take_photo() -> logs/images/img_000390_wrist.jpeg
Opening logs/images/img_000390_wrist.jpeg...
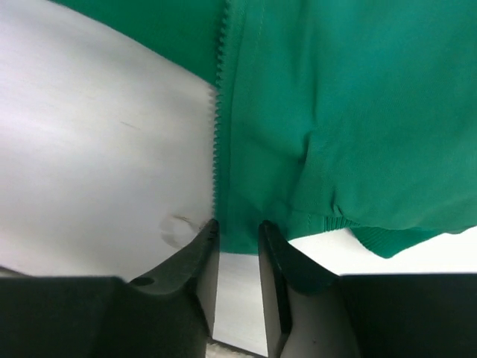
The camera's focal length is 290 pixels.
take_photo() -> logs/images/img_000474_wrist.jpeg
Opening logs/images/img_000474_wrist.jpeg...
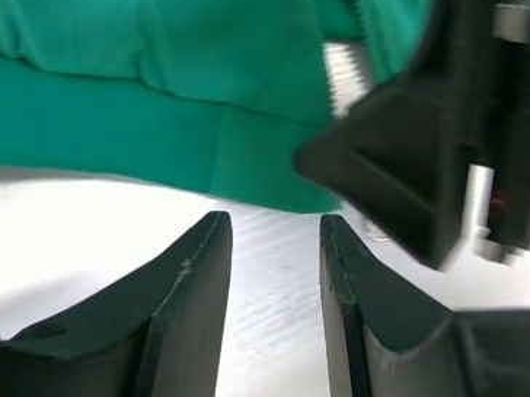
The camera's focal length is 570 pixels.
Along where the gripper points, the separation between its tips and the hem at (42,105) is 59 mm.
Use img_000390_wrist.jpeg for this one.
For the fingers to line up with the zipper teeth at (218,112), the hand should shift 9 mm to the left.
